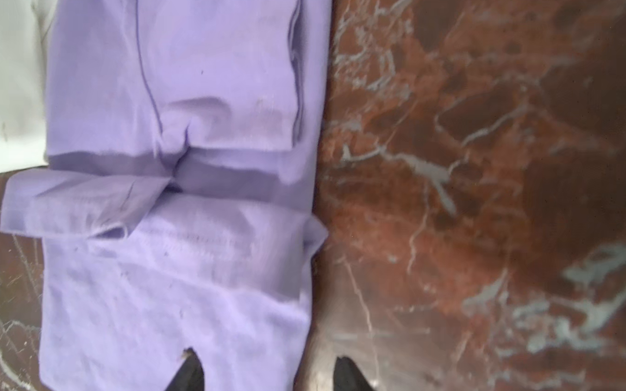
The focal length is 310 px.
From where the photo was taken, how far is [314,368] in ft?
0.524

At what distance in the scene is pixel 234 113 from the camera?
0.159 meters

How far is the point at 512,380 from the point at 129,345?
19.1 cm

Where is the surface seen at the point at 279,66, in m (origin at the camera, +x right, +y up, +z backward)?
(-0.016, 0.056, -0.145)

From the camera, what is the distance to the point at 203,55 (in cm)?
15.8

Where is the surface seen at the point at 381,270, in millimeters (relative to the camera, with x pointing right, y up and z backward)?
(29, -31, -147)

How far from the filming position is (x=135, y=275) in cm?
17.3

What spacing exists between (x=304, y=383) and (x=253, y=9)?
17.7 cm

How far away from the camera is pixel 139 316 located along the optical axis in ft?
0.564

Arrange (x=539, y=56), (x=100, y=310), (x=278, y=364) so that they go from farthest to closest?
(x=100, y=310)
(x=278, y=364)
(x=539, y=56)

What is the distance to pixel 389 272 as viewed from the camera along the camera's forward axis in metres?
0.146

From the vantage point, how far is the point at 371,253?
0.148 meters

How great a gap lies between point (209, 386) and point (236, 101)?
0.458 feet

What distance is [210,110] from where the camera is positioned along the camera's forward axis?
16.3 cm

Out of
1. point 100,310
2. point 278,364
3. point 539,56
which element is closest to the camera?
point 539,56

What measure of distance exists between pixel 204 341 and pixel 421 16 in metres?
0.176

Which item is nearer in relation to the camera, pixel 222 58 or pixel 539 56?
pixel 539 56

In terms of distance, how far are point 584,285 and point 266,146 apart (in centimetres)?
12.9

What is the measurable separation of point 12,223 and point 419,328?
0.233 m

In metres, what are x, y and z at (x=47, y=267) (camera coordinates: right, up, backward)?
(-0.191, -0.049, -0.199)

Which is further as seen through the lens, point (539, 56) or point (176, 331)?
point (176, 331)

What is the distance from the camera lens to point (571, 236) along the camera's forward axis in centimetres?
12.5

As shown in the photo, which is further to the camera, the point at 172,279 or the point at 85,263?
the point at 85,263
